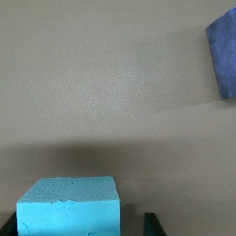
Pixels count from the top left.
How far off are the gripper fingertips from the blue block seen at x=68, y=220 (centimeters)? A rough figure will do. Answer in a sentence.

The distance from the fingertips to the blue block seen at x=68, y=220 is 5 centimeters.

